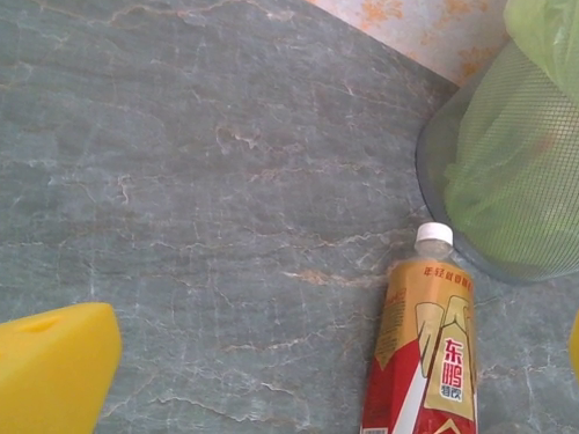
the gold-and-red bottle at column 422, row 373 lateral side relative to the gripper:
Right.
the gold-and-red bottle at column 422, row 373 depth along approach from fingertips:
0.135 meters.
